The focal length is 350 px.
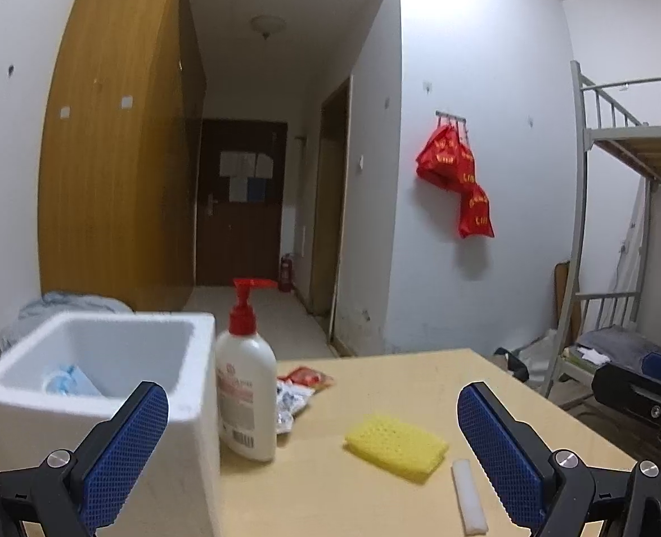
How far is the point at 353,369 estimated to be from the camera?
0.59 meters

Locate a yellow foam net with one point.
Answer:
(396, 442)

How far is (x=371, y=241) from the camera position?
198.9 cm

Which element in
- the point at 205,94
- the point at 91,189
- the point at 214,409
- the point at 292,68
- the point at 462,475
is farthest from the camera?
the point at 205,94

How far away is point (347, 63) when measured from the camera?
2396mm

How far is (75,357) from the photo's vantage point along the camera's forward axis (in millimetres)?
271

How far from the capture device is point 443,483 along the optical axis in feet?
1.01

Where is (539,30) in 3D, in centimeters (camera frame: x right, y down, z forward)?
(157.9, -178.8, 176.8)

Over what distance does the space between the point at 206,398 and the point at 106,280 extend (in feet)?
5.33

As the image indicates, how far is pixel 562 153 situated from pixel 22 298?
3369 mm

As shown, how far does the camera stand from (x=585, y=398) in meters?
1.56

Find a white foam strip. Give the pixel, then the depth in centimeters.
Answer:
[467,497], 27.4 centimeters

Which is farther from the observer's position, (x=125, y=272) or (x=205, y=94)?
(x=205, y=94)

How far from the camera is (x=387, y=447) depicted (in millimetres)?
345

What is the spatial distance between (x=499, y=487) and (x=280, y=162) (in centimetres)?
426.3

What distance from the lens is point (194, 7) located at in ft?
6.35

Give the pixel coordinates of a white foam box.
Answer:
(106, 398)

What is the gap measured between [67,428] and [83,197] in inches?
65.78

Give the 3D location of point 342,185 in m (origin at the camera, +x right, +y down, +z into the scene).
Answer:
(0.100, -0.653, 2.669)

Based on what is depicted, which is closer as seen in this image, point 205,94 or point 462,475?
point 462,475
